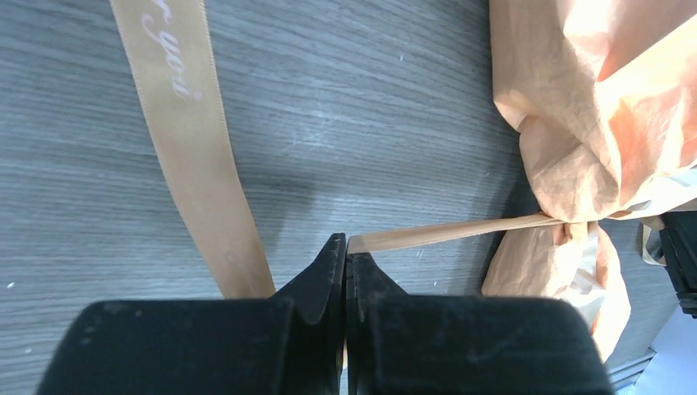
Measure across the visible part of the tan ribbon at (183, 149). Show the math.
Physical span ≈ 2.5 cm
Opposite edges: (158, 157), (227, 137)
Span in the image = sqrt((227 - 158)^2 + (157 - 137)^2) = 72 px
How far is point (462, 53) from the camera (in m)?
0.168
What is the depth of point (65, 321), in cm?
13.4
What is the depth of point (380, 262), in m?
0.202
